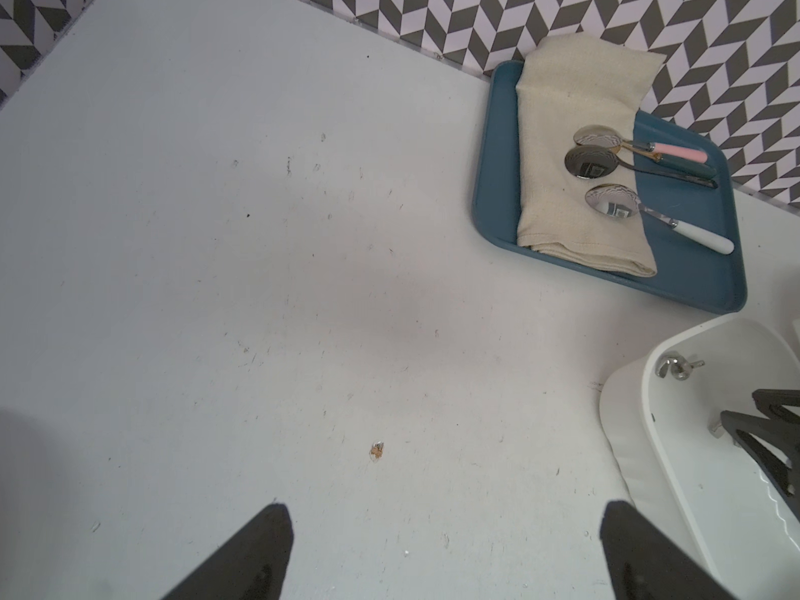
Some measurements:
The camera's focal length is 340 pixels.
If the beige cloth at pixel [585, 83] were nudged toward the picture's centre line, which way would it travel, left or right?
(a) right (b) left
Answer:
(b)
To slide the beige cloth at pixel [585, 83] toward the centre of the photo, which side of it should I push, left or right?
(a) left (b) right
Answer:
(b)
